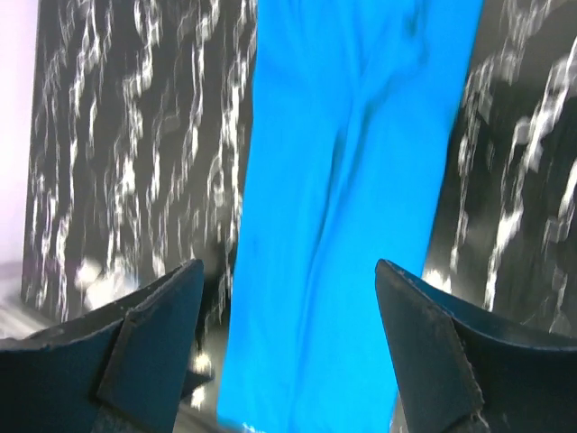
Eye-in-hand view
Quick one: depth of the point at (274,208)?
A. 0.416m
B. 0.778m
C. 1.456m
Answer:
A. 0.416m
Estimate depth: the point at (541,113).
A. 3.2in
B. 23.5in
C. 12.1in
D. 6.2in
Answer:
C. 12.1in
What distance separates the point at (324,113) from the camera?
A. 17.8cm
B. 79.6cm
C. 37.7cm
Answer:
C. 37.7cm
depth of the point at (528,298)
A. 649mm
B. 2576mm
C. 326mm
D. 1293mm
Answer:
C. 326mm
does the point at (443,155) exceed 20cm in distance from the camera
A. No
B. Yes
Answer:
B. Yes
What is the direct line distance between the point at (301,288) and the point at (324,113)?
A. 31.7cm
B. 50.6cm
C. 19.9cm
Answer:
C. 19.9cm
